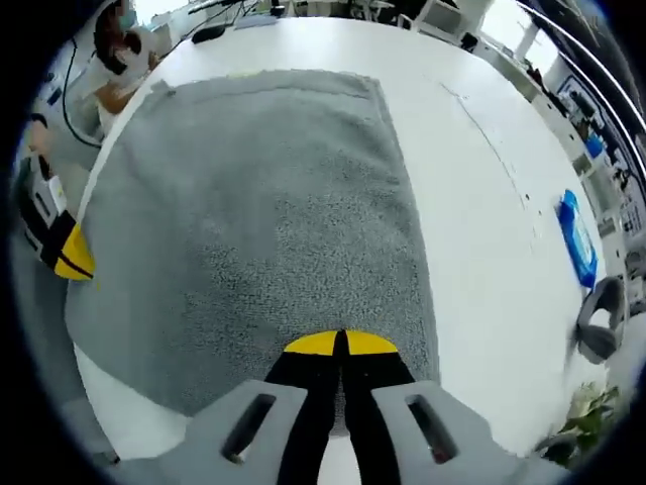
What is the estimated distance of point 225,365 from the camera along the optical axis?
10.1 centimetres

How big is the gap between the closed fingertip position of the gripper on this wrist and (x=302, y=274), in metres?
0.04

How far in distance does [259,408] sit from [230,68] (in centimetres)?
37.1

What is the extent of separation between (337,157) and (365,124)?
0.06 meters

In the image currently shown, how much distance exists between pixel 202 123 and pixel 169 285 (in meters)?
0.16

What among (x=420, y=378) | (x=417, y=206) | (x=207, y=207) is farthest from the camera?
(x=417, y=206)

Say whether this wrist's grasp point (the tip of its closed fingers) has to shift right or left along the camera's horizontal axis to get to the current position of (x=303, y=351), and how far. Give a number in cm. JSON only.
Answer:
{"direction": "left", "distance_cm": 2.5}

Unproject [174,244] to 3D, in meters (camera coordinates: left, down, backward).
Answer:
(0.116, 0.006, -0.123)

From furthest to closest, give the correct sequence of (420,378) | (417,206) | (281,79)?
1. (281,79)
2. (417,206)
3. (420,378)

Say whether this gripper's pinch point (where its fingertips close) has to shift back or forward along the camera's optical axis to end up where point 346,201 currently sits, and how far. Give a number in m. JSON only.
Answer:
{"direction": "forward", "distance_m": 0.024}

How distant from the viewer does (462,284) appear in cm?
14.2

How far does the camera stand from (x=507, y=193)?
18.9cm

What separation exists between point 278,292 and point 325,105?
7.19 inches

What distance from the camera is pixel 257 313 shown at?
11.7 centimetres

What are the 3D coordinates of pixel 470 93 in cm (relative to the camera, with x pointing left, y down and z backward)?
(-26.3, -27.4, -28.0)

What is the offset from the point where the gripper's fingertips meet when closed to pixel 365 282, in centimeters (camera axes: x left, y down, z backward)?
(-0.9, -2.6, -0.6)

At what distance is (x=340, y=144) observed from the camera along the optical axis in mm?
171

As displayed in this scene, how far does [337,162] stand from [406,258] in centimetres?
9.0

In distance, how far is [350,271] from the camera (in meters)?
0.13

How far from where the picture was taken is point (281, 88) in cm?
19.7

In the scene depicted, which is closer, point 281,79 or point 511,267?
point 511,267

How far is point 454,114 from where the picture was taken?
228 mm

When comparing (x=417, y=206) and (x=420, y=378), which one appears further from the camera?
(x=417, y=206)

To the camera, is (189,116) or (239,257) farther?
(189,116)

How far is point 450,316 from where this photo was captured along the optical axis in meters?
0.13

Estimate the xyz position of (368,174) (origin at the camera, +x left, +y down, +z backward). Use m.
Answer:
(-0.027, -0.049, -0.163)
